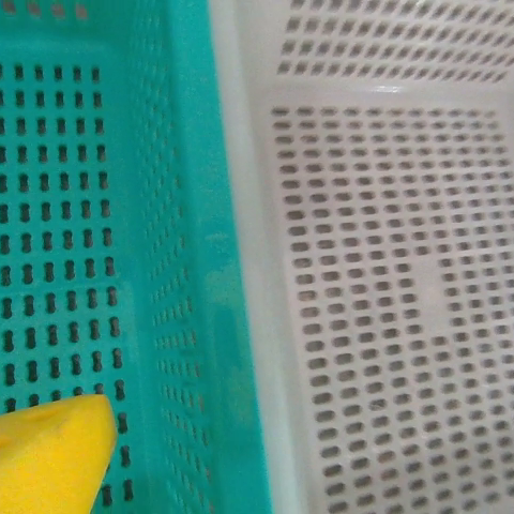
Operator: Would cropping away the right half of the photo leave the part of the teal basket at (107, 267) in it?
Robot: yes
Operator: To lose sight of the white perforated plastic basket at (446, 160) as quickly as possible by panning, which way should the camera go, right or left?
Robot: left
